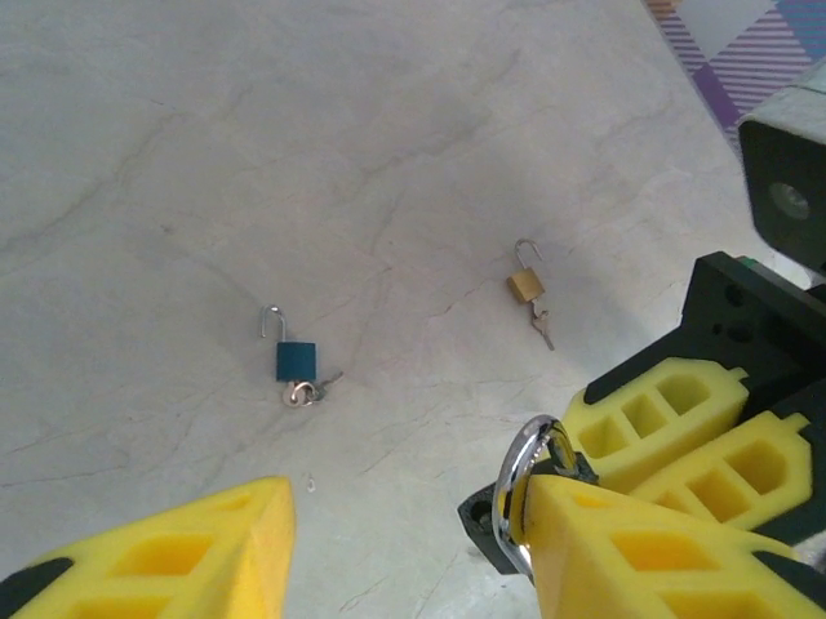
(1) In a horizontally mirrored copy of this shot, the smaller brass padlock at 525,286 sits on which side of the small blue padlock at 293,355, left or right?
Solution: left
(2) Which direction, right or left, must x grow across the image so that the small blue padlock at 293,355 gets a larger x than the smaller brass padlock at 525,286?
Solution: left
